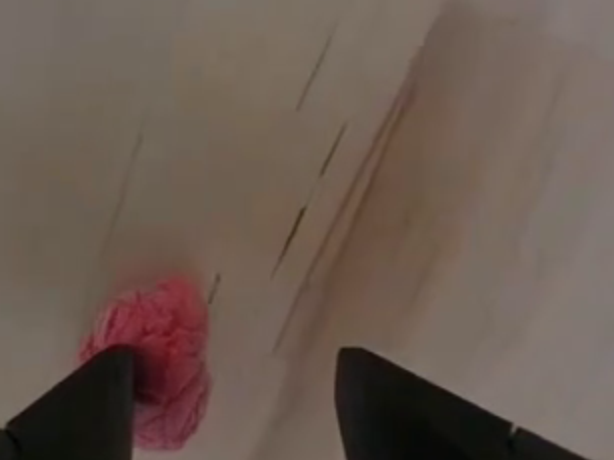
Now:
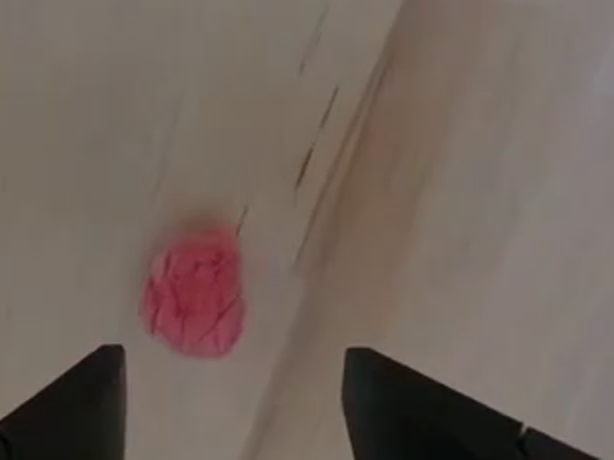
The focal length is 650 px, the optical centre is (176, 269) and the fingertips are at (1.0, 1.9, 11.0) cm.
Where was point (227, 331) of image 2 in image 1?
[184, 415]
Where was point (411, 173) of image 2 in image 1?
[425, 235]
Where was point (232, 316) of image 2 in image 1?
[192, 398]
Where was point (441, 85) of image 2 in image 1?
[469, 130]
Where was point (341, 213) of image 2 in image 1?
[336, 280]
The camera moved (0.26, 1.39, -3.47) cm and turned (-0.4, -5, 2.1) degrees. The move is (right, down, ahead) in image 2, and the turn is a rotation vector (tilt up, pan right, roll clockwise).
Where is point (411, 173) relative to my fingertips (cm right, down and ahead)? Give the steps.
Match in image 1: (425, 235)
Lens distortion: small
With the camera's turn undone = (425, 235) rotated by (0.4, 5, -2.1) degrees = (491, 219)
Disparity in x = 491 - 411 = 80 px
Pixels from centre = 491 - 176 = 315 px
Depth = (focal length * move right - pixels from centre * move ahead) / disparity = (650 * 0.26 - 315 * (-3.47)) / 80 = (169 - (-1093.05)) / 80 = 1262.05 / 80 = 15.8 cm
Right of the camera = (x - centre x) * depth / focal length = (411 - 176) * 15.8 / 650 = 5.7 cm
Down from the camera = (y - centre y) * depth / focal length = (173 - 269) * 15.8 / 650 = -2.3 cm
Offset = (right, down, depth) - fingertips = (5.7, -2.3, 15.8) - (1.0, 1.9, 11.0) = (4.7, -4.2, 4.8) cm
Between the fingers? no
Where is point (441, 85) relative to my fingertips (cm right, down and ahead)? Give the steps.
Match in image 1: (469, 130)
Lens distortion: small
With the camera's turn undone = (469, 130) rotated by (0.4, 5, -2.1) degrees = (535, 107)
Disparity in x = 535 - 441 = 94 px
Pixels from centre = 535 - 176 = 359 px
Depth = (focal length * move right - pixels from centre * move ahead) / disparity = (650 * 0.26 - 359 * (-3.47)) / 94 = (169 - (-1245.73)) / 94 = 1414.73 / 94 = 15.1 cm
Right of the camera = (x - centre x) * depth / focal length = (441 - 176) * 15.1 / 650 = 6.2 cm
Down from the camera = (y - centre y) * depth / focal length = (85 - 269) * 15.1 / 650 = -4.3 cm
Offset = (right, down, depth) - fingertips = (6.2, -4.3, 15.1) - (1.0, 1.9, 11.0) = (5.2, -6.2, 4.1) cm
Between the fingers? no
